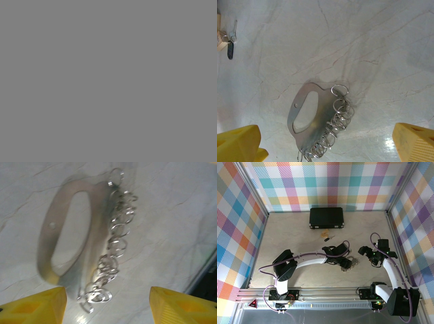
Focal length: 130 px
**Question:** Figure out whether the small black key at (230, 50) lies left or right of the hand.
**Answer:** Left

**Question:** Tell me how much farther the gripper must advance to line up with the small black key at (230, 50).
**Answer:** 25.3 cm

